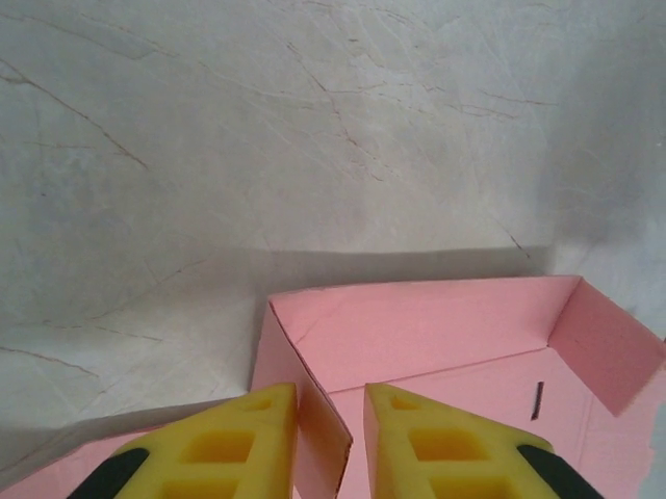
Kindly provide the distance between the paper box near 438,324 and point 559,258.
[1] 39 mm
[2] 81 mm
2
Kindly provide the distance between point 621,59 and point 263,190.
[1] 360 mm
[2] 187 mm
2
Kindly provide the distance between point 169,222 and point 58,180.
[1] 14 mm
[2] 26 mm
2
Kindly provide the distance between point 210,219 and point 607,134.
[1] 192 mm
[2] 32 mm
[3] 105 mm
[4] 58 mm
1
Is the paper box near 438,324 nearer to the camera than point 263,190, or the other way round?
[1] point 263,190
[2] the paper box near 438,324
1
